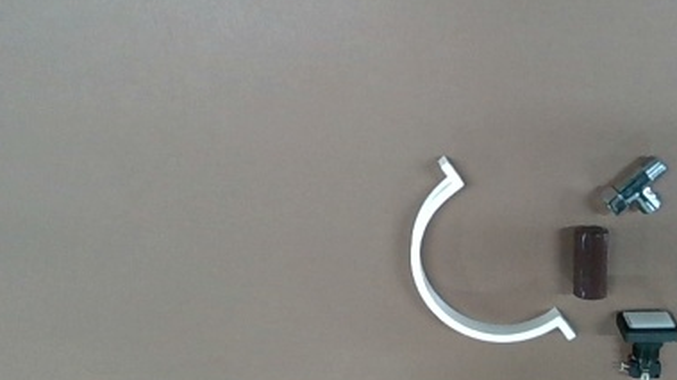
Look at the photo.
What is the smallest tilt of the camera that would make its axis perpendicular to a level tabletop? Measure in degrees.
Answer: 14°
